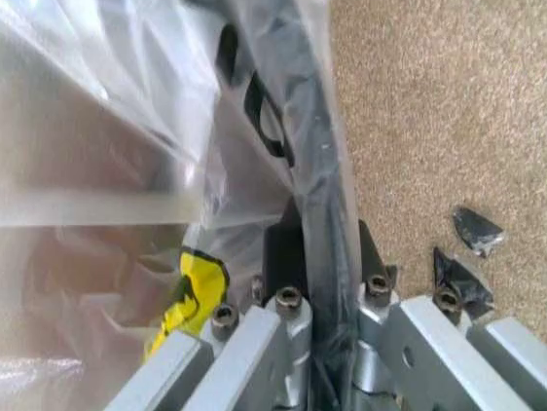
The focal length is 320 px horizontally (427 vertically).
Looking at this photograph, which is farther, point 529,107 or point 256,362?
point 529,107

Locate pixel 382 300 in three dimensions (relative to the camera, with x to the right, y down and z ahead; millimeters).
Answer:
(31, 20, 90)

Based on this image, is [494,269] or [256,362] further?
[494,269]

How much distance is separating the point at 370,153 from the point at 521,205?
0.141m

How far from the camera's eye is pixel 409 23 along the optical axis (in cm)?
31.2

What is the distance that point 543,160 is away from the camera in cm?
28.8

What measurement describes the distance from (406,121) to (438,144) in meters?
0.035

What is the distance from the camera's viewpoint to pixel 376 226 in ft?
1.037

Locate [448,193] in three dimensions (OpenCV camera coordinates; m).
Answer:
(0.168, -0.009, 0.303)

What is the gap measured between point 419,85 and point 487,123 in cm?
6.7

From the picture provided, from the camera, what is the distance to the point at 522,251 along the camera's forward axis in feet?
0.951

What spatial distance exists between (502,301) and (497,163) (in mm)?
97

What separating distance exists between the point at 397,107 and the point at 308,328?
0.270 m

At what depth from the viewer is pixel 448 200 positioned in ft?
0.995

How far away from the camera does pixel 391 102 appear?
1.032 ft

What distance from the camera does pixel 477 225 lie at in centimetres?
29.4

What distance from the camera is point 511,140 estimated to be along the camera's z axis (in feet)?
0.963

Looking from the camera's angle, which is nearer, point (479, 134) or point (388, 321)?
point (388, 321)

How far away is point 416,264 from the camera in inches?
12.08

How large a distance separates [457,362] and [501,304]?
0.292 meters

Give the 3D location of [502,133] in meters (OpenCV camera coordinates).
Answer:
(0.215, -0.050, 0.295)
